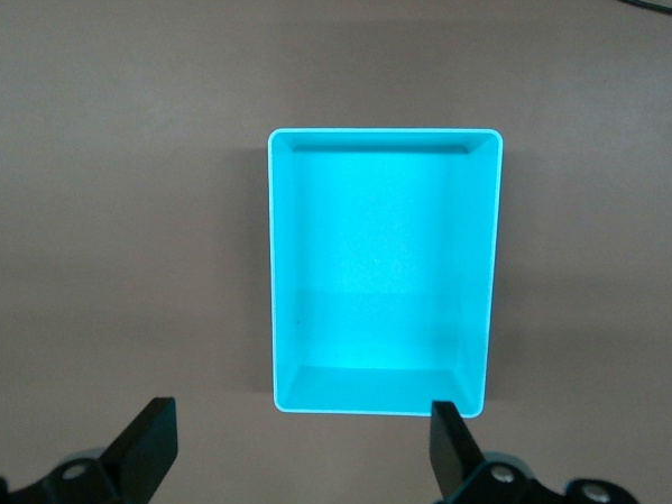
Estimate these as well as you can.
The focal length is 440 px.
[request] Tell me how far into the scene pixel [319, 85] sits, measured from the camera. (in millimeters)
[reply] 534 millimeters
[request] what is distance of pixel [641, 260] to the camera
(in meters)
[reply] 0.550 meters
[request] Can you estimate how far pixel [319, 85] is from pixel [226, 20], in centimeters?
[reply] 13.8 centimeters
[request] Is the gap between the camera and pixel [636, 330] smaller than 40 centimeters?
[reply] No
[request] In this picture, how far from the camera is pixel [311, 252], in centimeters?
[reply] 56.9 centimeters
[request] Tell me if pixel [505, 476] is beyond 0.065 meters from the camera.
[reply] Yes
